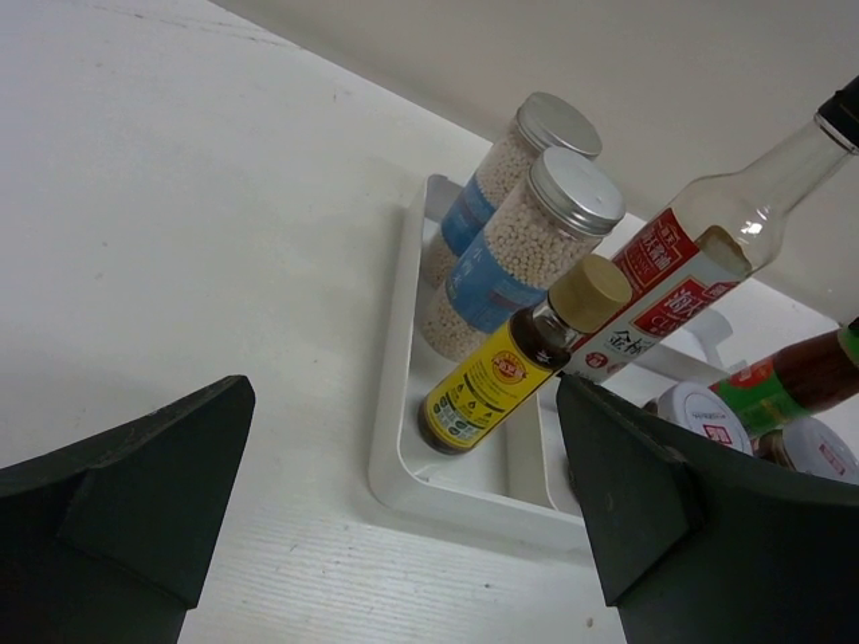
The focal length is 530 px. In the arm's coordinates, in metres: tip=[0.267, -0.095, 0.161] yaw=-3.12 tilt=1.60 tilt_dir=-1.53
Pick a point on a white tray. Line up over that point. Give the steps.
White tray: pixel (538, 509)
Going straight down, the gripper lands at: (266, 547)
Gap right in the picture ≈ 0.131 m
Gap up in the picture ≈ 0.027 m
Picture right, in the arm's axes = (cos(yaw), sin(yaw)) = (cos(-3.12), sin(-3.12)) = (-1.000, -0.022)
Picture up, in the arm's axes = (-sin(yaw), cos(yaw)) = (0.022, -1.000)
Move = gap right × picture right + gap up × picture up = 0.131 × (-1.000, -0.022) + 0.027 × (0.022, -1.000) = (-0.130, -0.030) m
Target = tip + move = (0.267, -0.095) + (-0.130, -0.030) = (0.137, -0.125) m
Distance to move = √((-0.130)² + (-0.030)²) = 0.133 m
Lined up before the move (within 0.02 m)? 0.133 ≥ 0.02, so no
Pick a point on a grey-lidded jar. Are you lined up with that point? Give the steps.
Grey-lidded jar: pixel (565, 204)
Going straight down, the gripper lands at: (266, 547)
Gap right in the picture ≈ 0.087 m
Gap up in the picture ≈ 0.141 m
Picture right, in the arm's axes = (cos(yaw), sin(yaw)) = (cos(-3.12), sin(-3.12)) = (-1.000, -0.022)
Picture up, in the arm's axes = (-sin(yaw), cos(yaw)) = (0.022, -1.000)
Move = gap right × picture right + gap up × picture up = 0.087 × (-1.000, -0.022) + 0.141 × (0.022, -1.000) = (-0.084, -0.143) m
Target = tip + move = (0.267, -0.095) + (-0.084, -0.143) = (0.183, -0.238) m
Distance to move = √((-0.084)² + (-0.143)²) = 0.166 m
Lined up (within 0.02 m)? 0.166 ≥ 0.02, so no
